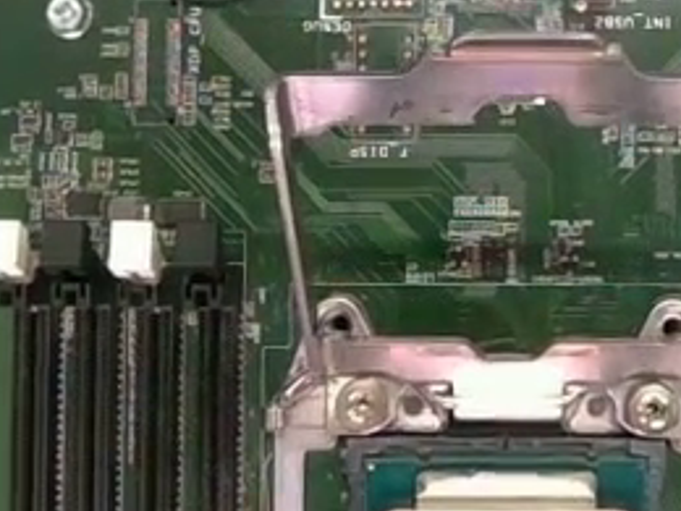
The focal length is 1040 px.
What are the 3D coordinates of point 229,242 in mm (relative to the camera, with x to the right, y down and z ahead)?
(-18, -2, 177)

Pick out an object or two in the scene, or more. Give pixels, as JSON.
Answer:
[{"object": "cpu cover", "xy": [517, 87]}]

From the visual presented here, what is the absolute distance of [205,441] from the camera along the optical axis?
0.575ft

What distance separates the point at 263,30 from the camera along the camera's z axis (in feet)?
0.580

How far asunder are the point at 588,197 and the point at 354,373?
0.157 feet

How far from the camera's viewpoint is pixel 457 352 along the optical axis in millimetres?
166

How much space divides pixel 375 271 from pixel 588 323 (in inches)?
1.43

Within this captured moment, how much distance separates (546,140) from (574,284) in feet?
0.080

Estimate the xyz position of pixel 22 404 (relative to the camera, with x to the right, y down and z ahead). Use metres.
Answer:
(-0.052, 0.024, 0.178)

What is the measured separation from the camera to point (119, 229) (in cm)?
16.1

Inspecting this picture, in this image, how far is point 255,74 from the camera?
17.7cm

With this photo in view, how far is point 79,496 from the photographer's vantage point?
0.177 m

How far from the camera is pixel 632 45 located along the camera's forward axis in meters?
0.169

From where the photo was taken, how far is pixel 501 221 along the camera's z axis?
17.2 cm

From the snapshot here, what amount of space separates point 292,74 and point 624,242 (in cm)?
6.1
